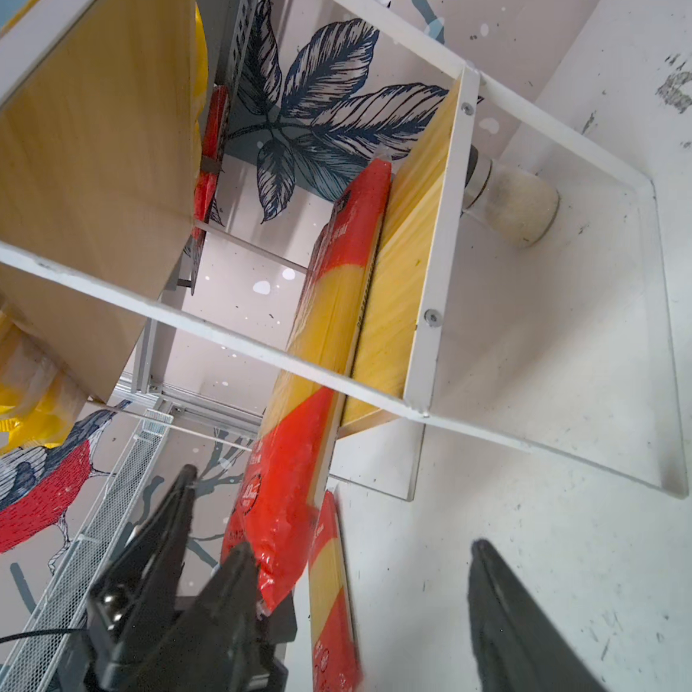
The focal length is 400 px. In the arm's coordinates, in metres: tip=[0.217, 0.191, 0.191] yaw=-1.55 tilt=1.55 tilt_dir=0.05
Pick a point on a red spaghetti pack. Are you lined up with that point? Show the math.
Red spaghetti pack: pixel (284, 481)
Spot straight below the gripper: right of the picture
Error right in the picture ≈ -0.091 m
Error up in the picture ≈ 0.095 m
Picture right, in the arm's axes = (cos(yaw), sin(yaw)) = (cos(-1.55), sin(-1.55)) = (0.021, -1.000)
Picture up, in the arm's axes = (-sin(yaw), cos(yaw)) = (1.000, 0.021)
Move = error right * picture right + error up * picture up = -0.091 * (0.021, -1.000) + 0.095 * (1.000, 0.021) = (0.093, 0.093) m
Goal = tip + move = (0.217, 0.191) + (0.093, 0.093) = (0.310, 0.284) m
Distance to move = sqrt(0.093^2 + 0.093^2) = 0.132 m
Lined up (within 0.02 m)? 0.132 >= 0.02, so no
